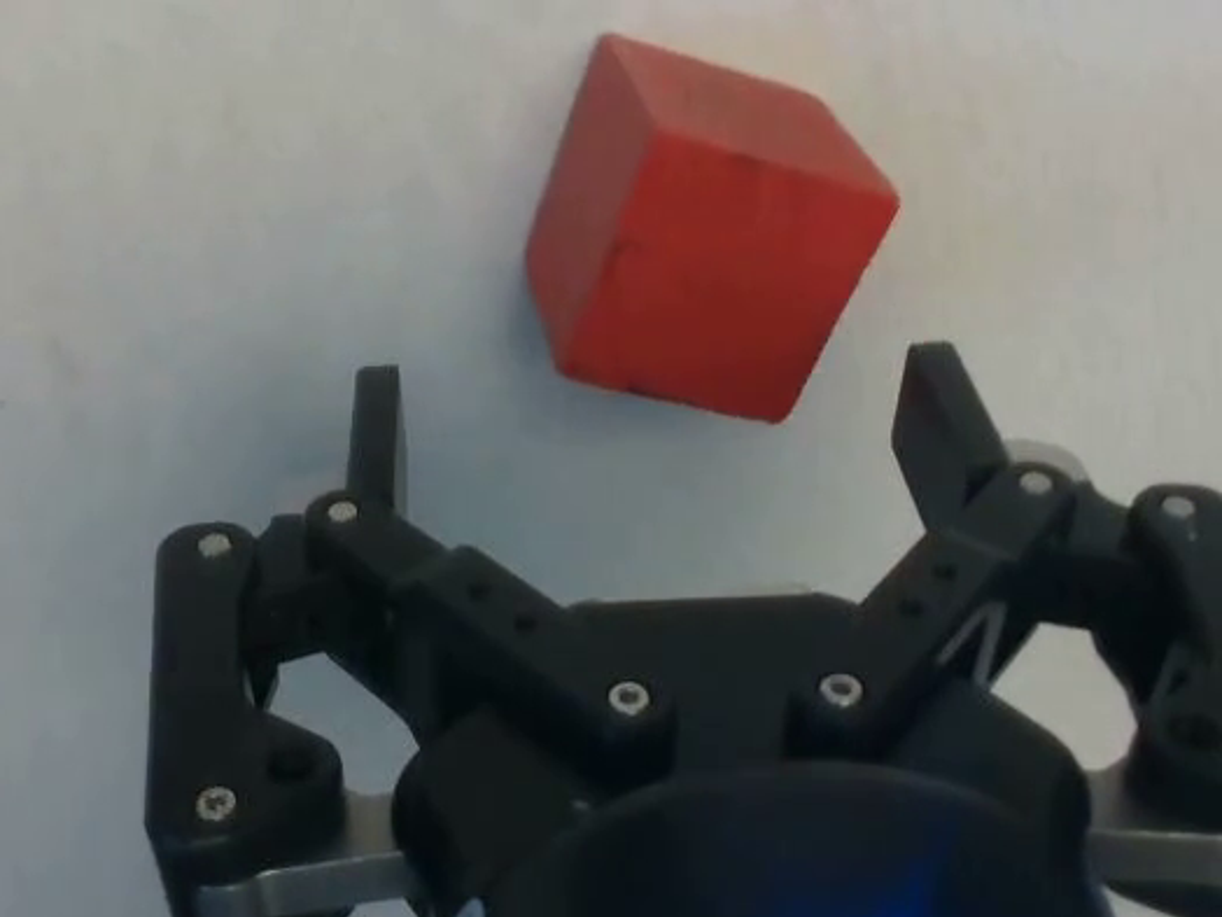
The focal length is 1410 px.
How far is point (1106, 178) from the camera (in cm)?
30.6
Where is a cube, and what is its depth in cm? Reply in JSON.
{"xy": [712, 222], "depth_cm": 24.4}
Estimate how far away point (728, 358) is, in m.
0.261
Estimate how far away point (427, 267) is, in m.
0.298
